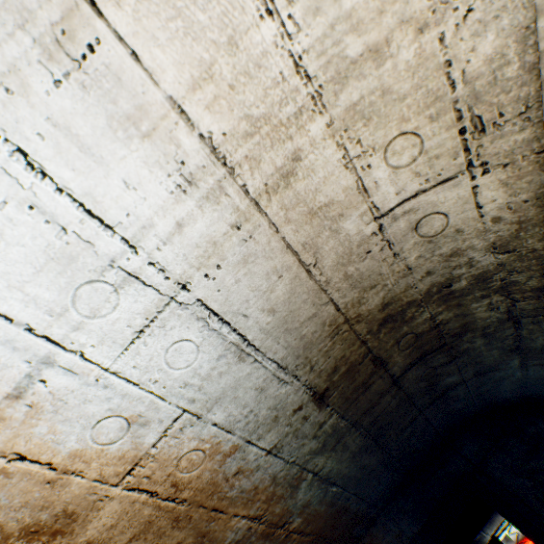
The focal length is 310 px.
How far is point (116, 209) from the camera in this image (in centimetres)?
79

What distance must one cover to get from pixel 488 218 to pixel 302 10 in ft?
3.04

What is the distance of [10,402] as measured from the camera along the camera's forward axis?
79 centimetres

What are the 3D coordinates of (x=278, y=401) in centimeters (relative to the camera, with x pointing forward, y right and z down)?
(131, 3, 56)

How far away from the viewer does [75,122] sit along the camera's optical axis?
2.27 ft

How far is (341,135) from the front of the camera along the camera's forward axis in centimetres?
94

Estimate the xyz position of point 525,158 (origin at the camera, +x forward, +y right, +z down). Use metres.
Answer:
(0.98, 0.77, -0.34)

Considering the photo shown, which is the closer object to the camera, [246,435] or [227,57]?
[227,57]

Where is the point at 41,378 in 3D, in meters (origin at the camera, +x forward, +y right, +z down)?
(0.81, -0.63, 0.29)

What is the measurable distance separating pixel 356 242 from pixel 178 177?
680mm

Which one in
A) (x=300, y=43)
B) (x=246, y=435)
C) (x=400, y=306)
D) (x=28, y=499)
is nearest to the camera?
(x=300, y=43)

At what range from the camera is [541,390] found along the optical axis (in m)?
2.01

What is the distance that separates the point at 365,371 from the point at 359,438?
0.49 metres

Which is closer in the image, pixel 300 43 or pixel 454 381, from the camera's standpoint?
pixel 300 43

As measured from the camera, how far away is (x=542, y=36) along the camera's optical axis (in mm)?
754

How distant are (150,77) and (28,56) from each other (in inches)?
9.3

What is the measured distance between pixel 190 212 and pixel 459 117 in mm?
830

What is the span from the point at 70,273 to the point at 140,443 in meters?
0.64

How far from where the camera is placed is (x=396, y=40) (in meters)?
0.81

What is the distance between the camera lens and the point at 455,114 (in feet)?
3.04

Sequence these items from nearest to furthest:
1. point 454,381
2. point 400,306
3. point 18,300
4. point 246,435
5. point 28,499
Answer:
1. point 18,300
2. point 28,499
3. point 246,435
4. point 400,306
5. point 454,381

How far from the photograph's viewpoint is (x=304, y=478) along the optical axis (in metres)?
1.58
